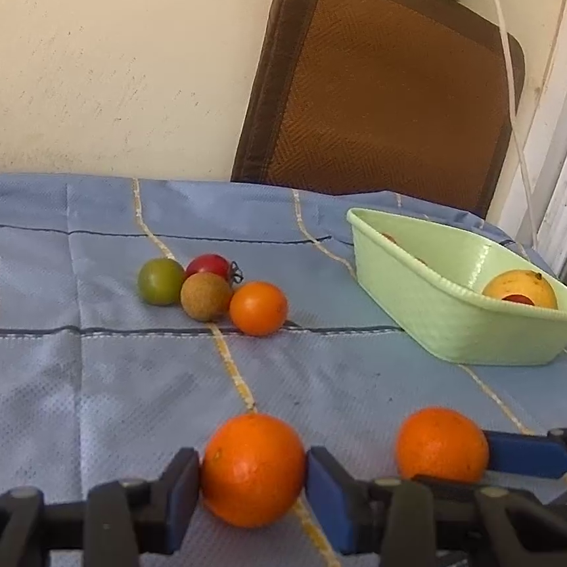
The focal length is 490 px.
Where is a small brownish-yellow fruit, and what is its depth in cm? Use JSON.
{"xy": [205, 293], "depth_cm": 26.2}
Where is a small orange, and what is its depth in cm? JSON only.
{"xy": [253, 470], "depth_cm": 13.9}
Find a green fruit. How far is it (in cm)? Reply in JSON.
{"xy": [161, 278], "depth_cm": 26.9}
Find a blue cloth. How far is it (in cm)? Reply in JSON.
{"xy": [45, 379], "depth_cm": 19.7}
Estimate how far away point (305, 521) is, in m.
0.17
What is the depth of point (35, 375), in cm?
19.8
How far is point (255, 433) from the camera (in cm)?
14.6
